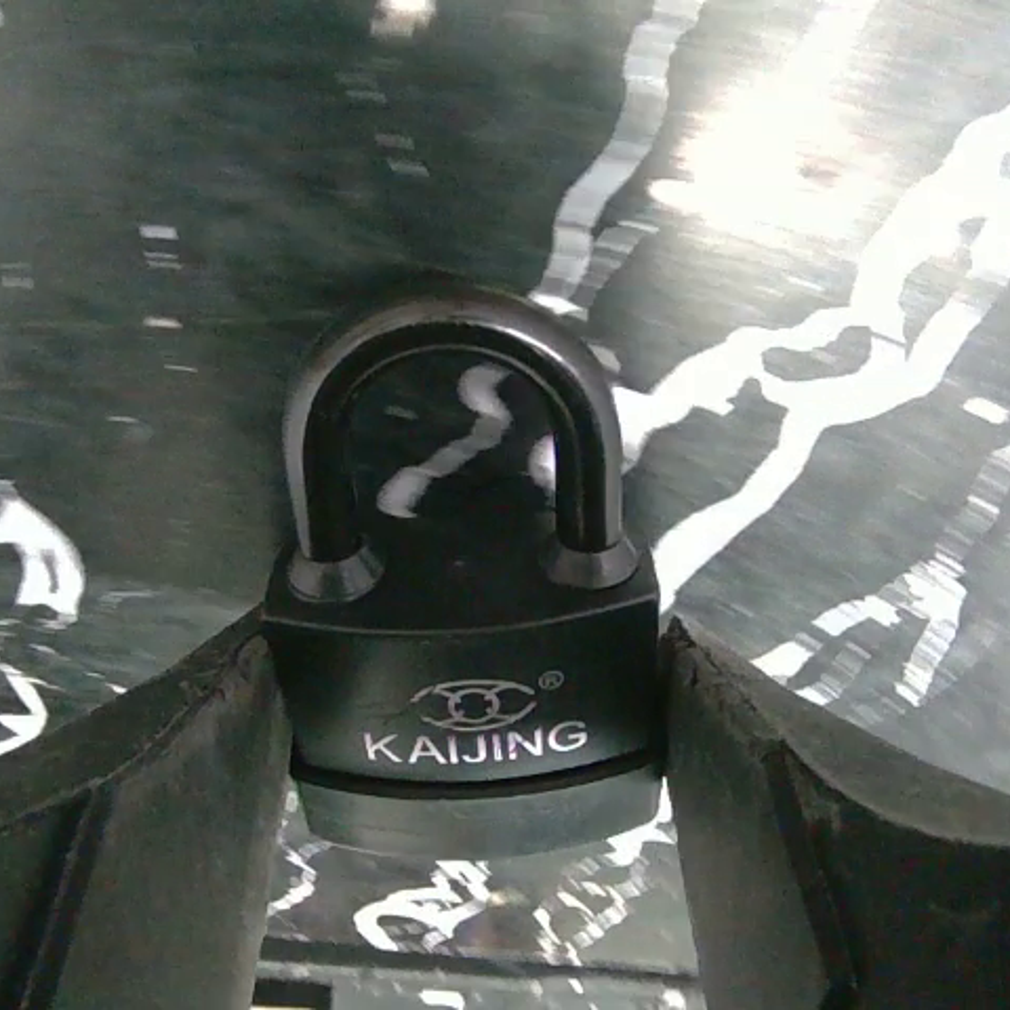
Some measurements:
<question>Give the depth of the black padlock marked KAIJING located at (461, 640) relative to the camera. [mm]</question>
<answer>Seen from the camera, the black padlock marked KAIJING located at (461, 640) lies at a depth of 117 millimetres.</answer>
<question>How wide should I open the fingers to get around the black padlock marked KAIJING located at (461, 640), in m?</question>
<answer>The real width of the black padlock marked KAIJING located at (461, 640) is roughly 0.052 metres.</answer>
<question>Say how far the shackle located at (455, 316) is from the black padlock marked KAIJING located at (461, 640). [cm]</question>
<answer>The direct distance between the shackle located at (455, 316) and the black padlock marked KAIJING located at (461, 640) works out to 4.1 centimetres.</answer>
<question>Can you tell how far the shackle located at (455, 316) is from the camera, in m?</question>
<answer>The shackle located at (455, 316) lies at roughly 0.102 metres from the camera.</answer>
